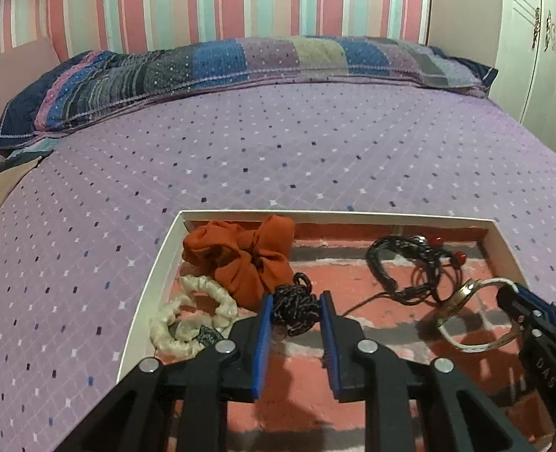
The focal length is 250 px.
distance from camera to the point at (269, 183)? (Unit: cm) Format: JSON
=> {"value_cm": 30.8}
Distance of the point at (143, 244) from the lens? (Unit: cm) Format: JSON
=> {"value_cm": 25.0}
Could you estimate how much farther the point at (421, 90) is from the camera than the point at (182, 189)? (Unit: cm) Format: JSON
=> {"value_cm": 40.5}
